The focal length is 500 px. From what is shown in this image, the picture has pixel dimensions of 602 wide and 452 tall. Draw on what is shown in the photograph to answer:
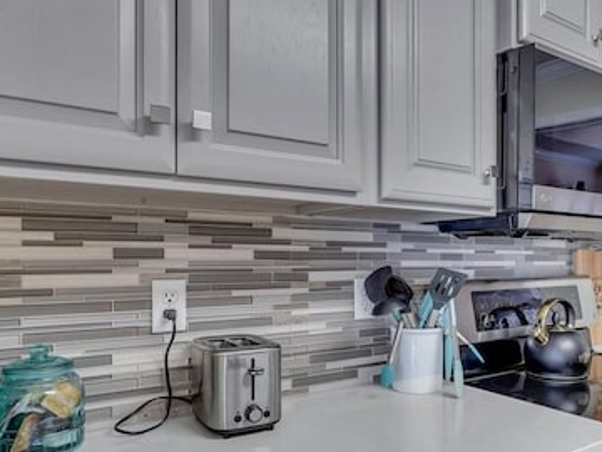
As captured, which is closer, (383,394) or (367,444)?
(367,444)

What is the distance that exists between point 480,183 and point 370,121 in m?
0.35

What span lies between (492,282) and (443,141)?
0.63 metres

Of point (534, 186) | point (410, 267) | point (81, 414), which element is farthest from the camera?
point (410, 267)

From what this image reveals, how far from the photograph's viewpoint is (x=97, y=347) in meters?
1.14

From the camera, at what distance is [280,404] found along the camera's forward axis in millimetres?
1057

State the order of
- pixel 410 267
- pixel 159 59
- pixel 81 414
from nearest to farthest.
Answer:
pixel 159 59 → pixel 81 414 → pixel 410 267

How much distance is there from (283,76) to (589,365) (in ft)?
4.44

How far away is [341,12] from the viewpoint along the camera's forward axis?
104 cm

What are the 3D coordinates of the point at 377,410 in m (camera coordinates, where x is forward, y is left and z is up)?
(1.14, -0.18, -0.44)

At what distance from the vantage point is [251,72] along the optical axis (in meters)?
0.94

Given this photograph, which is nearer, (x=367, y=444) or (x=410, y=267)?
(x=367, y=444)

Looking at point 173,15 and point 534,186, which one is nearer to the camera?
point 173,15

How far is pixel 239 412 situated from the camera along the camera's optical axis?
3.33 ft

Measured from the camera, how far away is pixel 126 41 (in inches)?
33.7

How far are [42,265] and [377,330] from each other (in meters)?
0.83

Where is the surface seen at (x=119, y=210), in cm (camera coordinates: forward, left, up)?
(118, 38, 3)

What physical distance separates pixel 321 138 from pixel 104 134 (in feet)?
1.23

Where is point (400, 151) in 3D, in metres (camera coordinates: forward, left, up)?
(1.09, -0.22, 0.16)

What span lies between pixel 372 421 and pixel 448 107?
75cm

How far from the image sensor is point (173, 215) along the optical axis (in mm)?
1222

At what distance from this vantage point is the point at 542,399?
1.19 m

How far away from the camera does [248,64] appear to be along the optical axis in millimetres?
938
